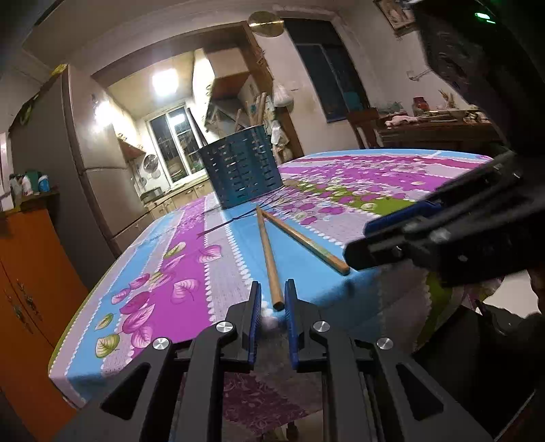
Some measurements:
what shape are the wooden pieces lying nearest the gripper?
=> long thin sticks
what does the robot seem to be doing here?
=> It looks like it's picking up wooden sticks from the table, perhaps to put them in the holder.
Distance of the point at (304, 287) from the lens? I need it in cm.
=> Around 13.6 cm
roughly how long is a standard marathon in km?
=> A standard marathon is about 42.2 km long.
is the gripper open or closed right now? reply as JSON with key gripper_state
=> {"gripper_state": "open"}
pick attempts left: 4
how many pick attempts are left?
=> There are 4 pick attempts left.
